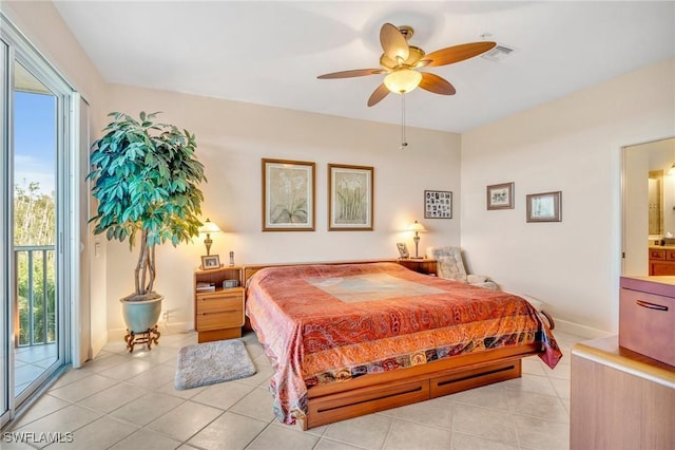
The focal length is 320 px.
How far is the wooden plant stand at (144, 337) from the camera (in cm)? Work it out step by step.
Edge pixels: (124, 340), (160, 335)
Actual size ≈ 36.8 cm
Apparent size = √((160 − 124)² + (340 − 335)²) = 36 px
Distance from the camera = focal length × actual size / apparent size = 320 × 36.8 / 36 = 327.1 cm
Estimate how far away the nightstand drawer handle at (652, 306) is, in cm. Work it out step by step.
Edge pixels: (636, 302), (668, 310)
Actual size ≈ 9.6 cm
Apparent size = √((668 − 636)² + (310 − 302)²) = 33 px
Distance from the camera = focal length × actual size / apparent size = 320 × 9.6 / 33 = 93.1 cm
